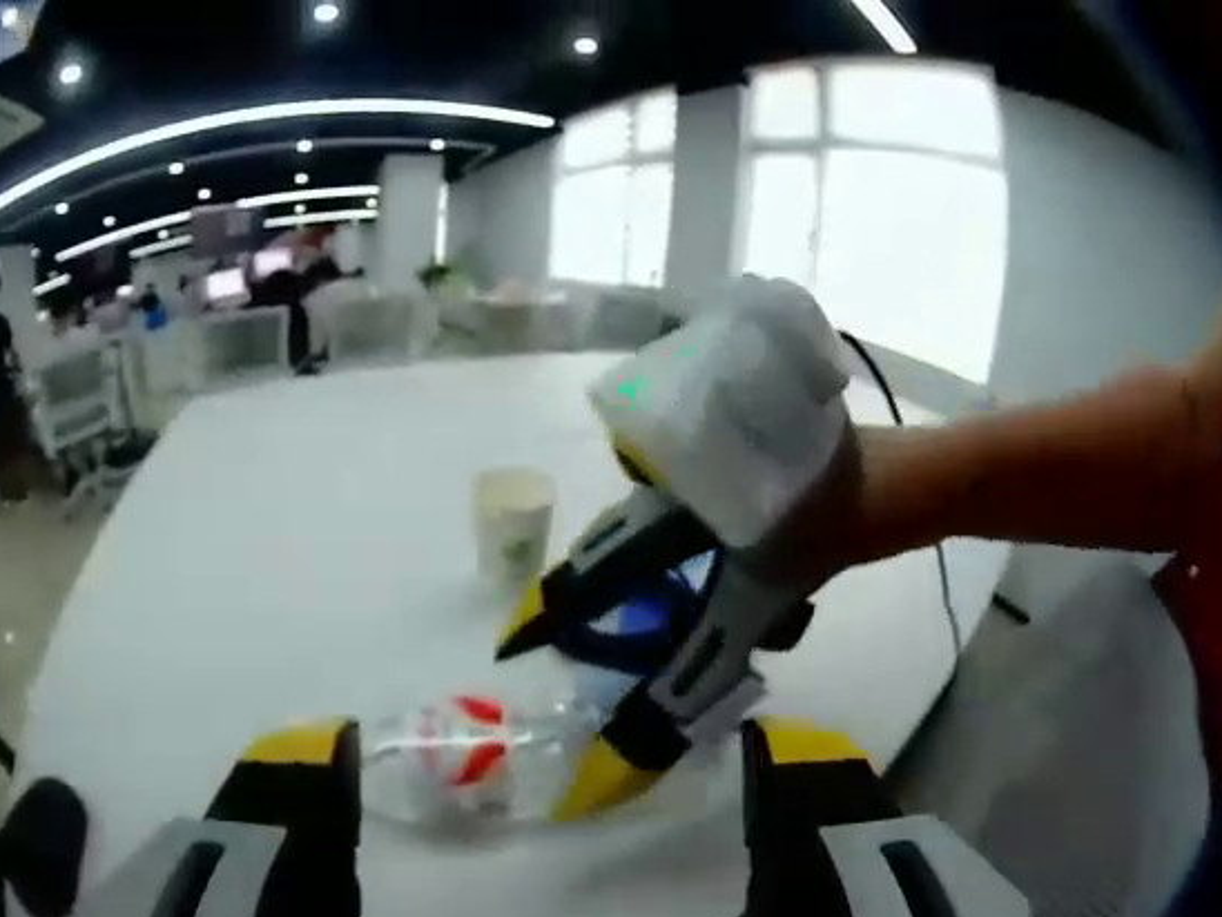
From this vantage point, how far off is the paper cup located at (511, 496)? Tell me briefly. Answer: Around 34.7 cm.
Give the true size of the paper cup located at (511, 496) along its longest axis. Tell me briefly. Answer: Somewhere around 9.3 cm.
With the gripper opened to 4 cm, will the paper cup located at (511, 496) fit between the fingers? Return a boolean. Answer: False
